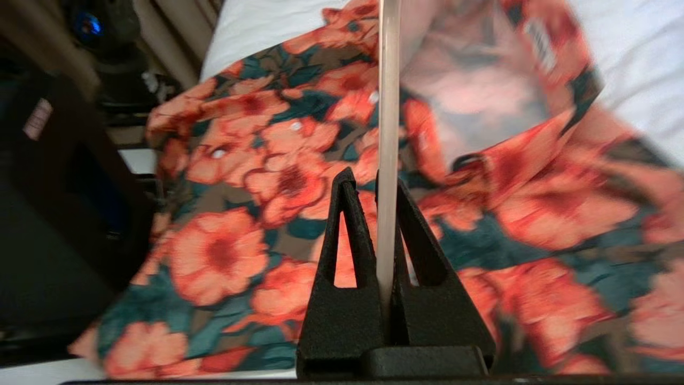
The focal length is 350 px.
1. Next, the distance between the point at (x=658, y=265) and the point at (x=301, y=297). (Unit: centimetres)
About 25.9 centimetres
2. Find the depth of the point at (x=257, y=67). (Unit: centimetres)
About 53.7 centimetres
3. closer one? the point at (x=662, y=247) / the point at (x=134, y=55)
The point at (x=662, y=247)
